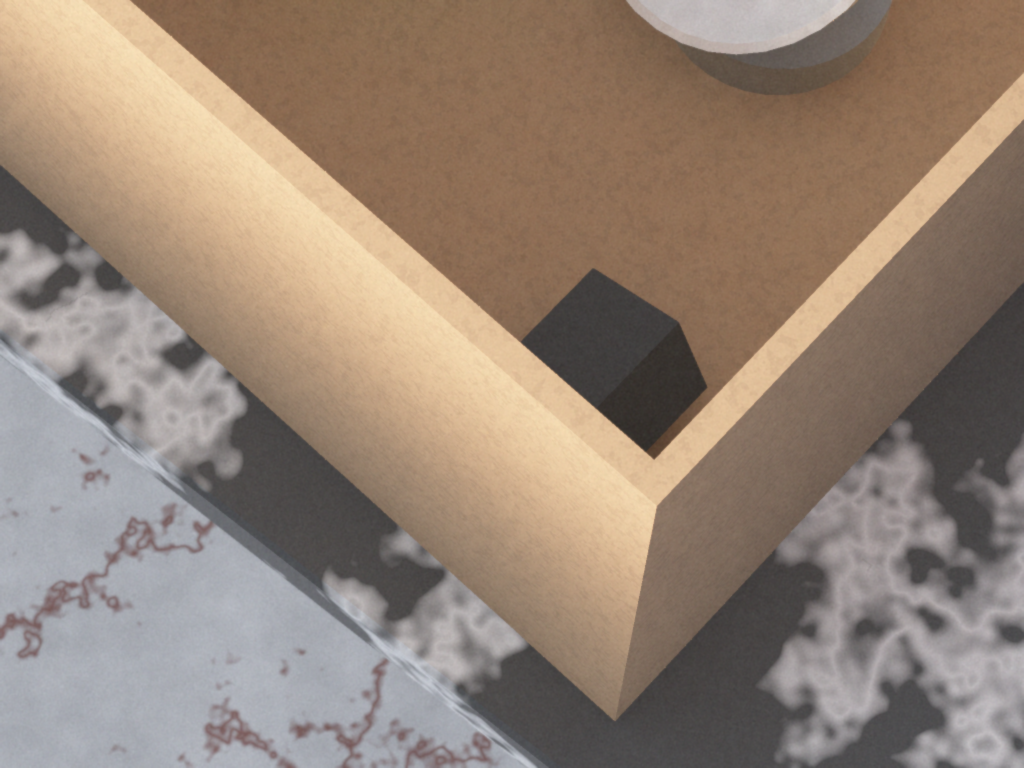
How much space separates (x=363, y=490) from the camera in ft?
2.71

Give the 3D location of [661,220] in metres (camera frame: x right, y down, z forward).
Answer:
(0.045, -0.049, 0.854)

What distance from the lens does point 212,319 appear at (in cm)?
80.1

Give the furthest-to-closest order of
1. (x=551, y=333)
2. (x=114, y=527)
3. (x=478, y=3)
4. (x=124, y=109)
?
(x=114, y=527) → (x=478, y=3) → (x=551, y=333) → (x=124, y=109)

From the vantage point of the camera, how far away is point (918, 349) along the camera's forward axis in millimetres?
766

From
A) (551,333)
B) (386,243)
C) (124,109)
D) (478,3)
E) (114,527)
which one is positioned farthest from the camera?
(114,527)

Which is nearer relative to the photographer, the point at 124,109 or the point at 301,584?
the point at 124,109

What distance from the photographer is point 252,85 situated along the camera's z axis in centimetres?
86.8

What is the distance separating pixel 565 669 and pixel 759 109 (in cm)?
18.4

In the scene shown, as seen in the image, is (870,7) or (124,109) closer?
(124,109)

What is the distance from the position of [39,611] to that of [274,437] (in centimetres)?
71.9

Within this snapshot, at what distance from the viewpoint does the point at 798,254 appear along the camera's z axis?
0.85 m

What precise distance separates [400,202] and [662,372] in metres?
0.10

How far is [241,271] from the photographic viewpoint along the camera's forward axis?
727 mm

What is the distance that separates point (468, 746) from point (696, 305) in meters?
0.69

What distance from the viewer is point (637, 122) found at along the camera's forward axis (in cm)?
86.4

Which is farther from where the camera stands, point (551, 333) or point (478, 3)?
point (478, 3)

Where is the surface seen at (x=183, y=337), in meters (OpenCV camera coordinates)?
(-0.097, -0.014, 0.846)

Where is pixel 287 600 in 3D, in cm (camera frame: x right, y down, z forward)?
(-11.9, 11.5, 152.6)

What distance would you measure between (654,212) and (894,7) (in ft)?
0.33

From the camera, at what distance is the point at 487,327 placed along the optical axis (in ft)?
2.01

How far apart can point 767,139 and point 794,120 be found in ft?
0.03

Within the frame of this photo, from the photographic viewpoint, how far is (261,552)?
84.1cm
